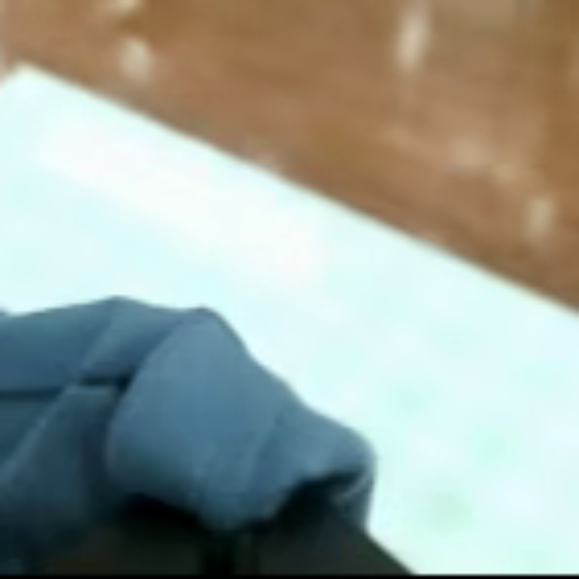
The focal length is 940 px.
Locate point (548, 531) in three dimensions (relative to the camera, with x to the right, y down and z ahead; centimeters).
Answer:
(18.8, 17.7, 70.6)

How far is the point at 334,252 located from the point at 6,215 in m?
0.328

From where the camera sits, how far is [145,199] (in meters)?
0.925

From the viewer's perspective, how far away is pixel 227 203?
917 millimetres

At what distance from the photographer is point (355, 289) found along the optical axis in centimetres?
84.6

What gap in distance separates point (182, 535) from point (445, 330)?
68.9 centimetres

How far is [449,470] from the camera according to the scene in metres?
0.738

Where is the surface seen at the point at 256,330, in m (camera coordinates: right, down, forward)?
(-0.029, 0.036, 0.824)

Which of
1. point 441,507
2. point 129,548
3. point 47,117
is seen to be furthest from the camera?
point 47,117

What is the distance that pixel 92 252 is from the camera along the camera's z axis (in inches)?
34.83

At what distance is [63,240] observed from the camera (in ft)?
2.939

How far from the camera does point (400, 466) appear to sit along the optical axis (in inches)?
29.19

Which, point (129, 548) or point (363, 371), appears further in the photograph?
point (363, 371)

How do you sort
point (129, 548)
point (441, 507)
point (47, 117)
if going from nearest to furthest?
point (129, 548), point (441, 507), point (47, 117)

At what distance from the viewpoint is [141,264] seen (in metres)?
0.873

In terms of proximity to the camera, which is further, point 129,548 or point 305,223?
point 305,223

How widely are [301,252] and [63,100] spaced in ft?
1.142

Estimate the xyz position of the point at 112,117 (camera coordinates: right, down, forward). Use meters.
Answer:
(-0.191, -0.187, 1.004)

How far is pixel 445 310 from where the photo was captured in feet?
2.720

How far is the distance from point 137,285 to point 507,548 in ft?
1.270

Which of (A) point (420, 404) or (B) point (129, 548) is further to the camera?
(A) point (420, 404)

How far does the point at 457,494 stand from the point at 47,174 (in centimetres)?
51.7
